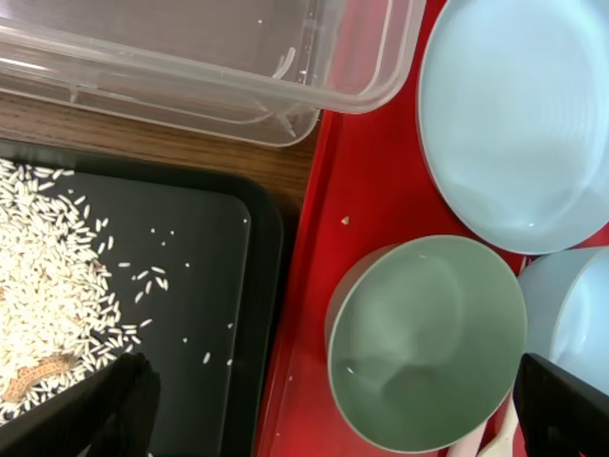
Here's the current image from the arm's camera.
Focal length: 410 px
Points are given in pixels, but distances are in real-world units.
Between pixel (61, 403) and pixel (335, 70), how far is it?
18.4 cm
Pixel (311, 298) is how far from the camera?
Roughly 24.0 cm from the viewpoint.
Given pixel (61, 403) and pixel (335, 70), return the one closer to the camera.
The closer one is pixel (61, 403).
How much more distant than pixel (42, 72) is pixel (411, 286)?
Approximately 6.0 cm.
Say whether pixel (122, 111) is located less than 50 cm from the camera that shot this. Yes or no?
Yes
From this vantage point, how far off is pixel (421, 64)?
The camera is 22.6 cm from pixel (421, 64).
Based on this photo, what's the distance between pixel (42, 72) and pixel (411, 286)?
My estimate is 22.1 cm.
